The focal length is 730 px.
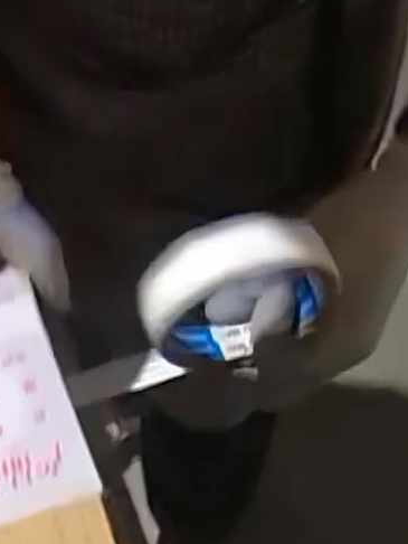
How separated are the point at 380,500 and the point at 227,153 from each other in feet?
3.26

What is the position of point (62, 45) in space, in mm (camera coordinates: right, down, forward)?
(-78, -123, 425)

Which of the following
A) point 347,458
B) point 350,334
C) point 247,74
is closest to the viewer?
point 350,334

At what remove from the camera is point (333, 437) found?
1.30 m

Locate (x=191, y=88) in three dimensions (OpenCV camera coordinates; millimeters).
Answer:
(-7, -99, 424)

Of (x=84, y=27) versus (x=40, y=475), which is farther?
(x=84, y=27)

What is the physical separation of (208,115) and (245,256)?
149 mm

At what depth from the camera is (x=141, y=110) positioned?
0.43 metres

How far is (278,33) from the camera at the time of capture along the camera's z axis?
16.18 inches

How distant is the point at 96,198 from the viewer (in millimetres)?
441

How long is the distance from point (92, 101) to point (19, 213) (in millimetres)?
140

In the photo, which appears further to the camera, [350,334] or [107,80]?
[107,80]

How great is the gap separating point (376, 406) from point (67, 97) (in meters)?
1.04

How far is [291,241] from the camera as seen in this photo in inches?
11.97

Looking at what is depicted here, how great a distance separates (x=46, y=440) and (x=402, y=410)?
115.9 cm

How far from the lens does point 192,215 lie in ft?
1.43

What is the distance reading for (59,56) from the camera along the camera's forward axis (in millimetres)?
427

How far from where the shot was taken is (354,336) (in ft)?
1.17

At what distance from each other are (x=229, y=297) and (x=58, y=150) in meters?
0.14

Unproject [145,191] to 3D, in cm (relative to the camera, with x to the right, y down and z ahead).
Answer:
(-3.4, -4.5, 43.8)

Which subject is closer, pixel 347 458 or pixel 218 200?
pixel 218 200

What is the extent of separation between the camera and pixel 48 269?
1.039ft

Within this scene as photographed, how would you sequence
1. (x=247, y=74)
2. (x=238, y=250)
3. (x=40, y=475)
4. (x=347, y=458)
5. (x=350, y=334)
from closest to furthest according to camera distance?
(x=40, y=475), (x=238, y=250), (x=350, y=334), (x=247, y=74), (x=347, y=458)
